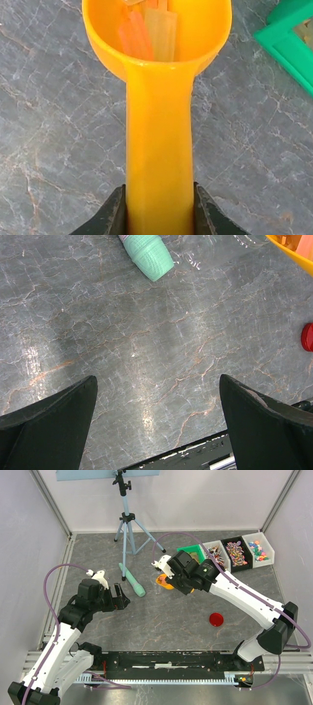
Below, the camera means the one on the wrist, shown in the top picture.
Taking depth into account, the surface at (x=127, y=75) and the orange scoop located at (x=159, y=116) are 2.1cm apart.
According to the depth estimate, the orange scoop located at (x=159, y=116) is 12.8cm from the camera.
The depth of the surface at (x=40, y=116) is 32.4cm.
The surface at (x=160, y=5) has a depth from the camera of 17.5cm.
